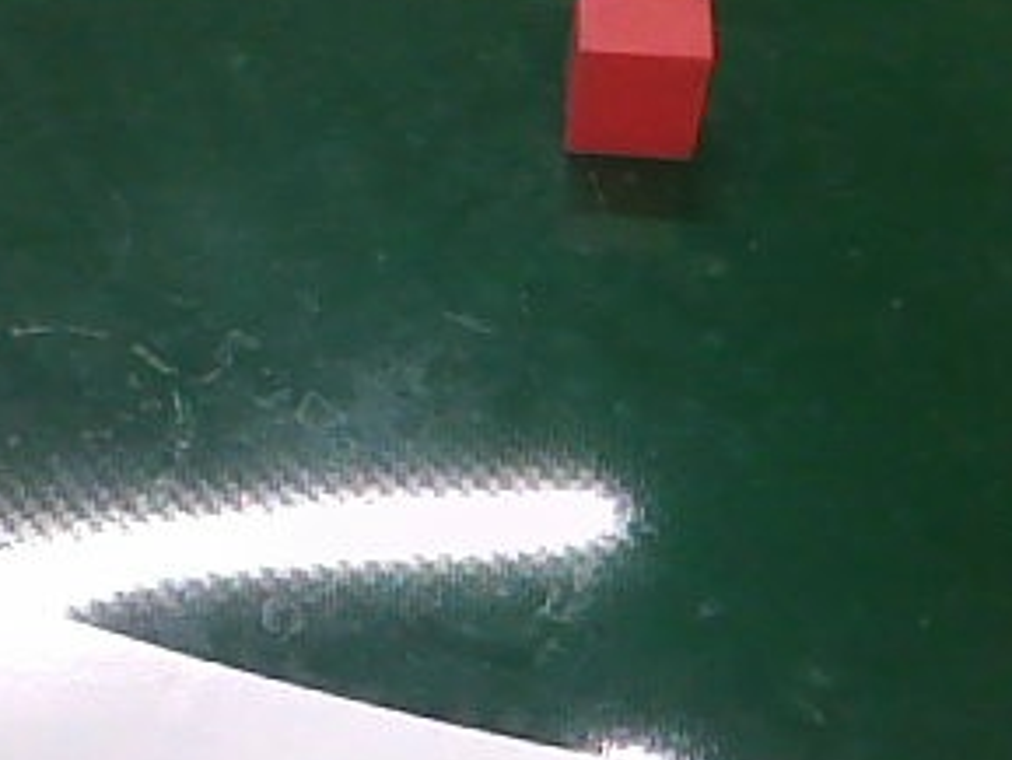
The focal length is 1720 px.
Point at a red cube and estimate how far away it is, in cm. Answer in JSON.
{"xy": [646, 50], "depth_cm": 44.3}
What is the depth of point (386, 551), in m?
0.384
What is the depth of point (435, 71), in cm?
48.7
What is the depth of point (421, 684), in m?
0.363
